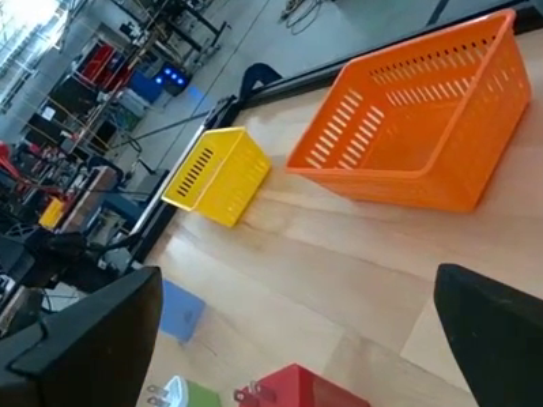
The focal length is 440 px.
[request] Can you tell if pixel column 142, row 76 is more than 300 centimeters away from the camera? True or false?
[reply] True.
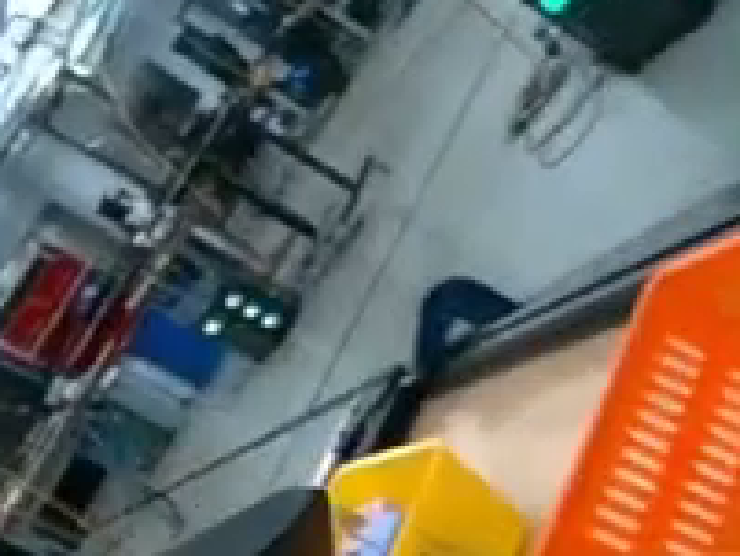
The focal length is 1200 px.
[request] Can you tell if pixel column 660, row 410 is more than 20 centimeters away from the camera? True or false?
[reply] True.
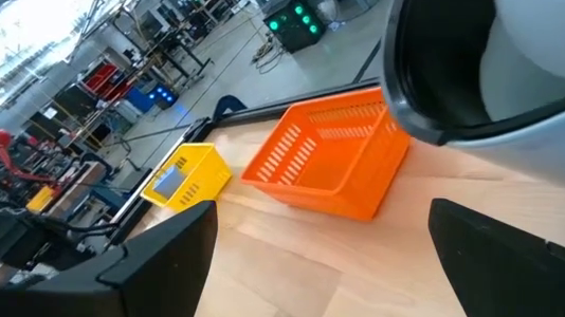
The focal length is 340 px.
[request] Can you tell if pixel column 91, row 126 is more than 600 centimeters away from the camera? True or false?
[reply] False.
